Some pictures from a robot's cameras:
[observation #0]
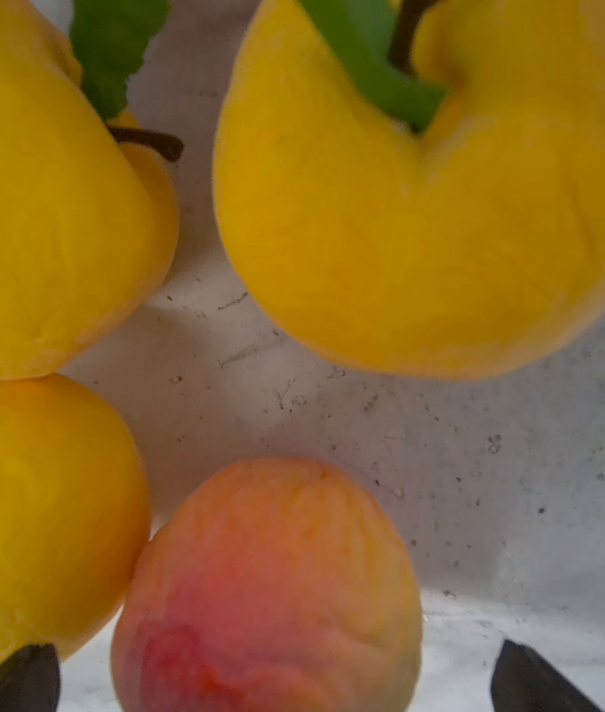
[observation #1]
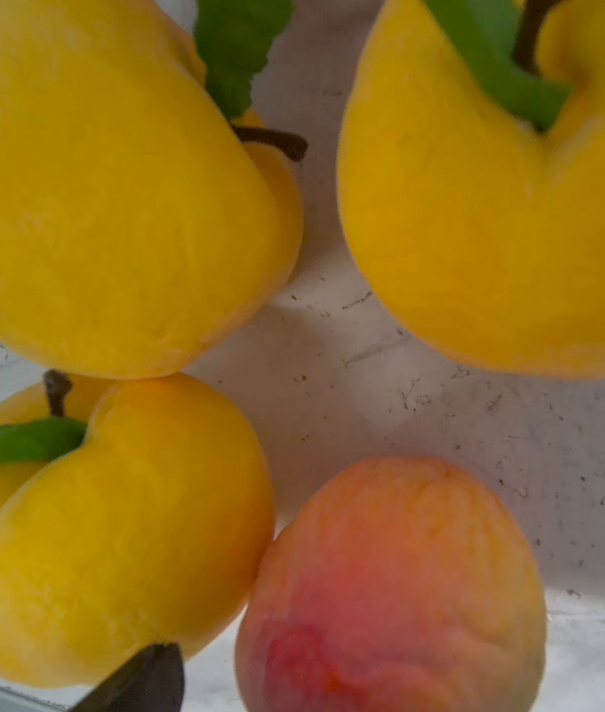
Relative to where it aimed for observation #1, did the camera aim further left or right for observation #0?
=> right
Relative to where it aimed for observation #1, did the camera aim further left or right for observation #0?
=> right
